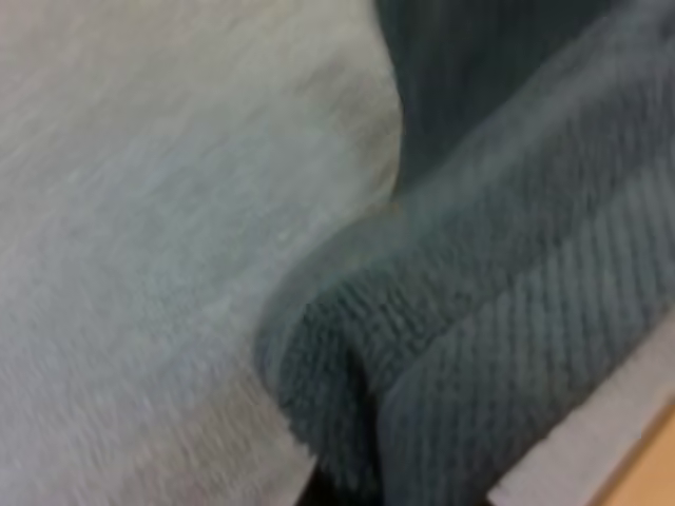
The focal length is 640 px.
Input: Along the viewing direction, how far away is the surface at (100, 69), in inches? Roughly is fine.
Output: 17 in
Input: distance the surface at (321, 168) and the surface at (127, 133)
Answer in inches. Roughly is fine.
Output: 5 in
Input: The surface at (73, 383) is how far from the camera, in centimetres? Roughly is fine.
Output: 37 cm
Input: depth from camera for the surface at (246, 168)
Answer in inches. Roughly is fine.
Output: 17 in
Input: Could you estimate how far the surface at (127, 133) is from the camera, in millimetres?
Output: 420 mm
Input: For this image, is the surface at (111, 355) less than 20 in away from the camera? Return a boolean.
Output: true
